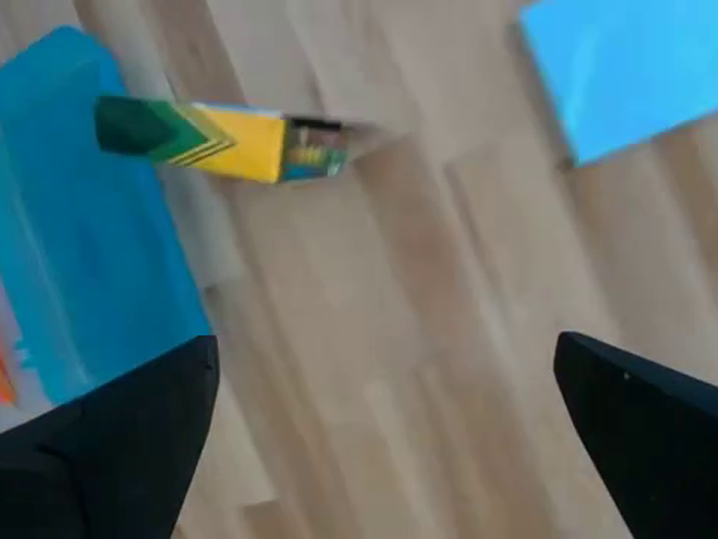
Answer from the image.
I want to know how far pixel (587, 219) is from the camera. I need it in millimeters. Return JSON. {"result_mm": 235}
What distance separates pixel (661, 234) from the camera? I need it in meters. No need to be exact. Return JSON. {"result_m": 0.23}
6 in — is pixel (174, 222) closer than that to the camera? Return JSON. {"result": false}
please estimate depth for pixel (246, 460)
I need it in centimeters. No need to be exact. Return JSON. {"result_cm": 32}
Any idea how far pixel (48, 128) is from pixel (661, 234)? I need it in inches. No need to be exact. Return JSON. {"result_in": 15}
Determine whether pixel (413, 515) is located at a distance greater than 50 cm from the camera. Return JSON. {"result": false}
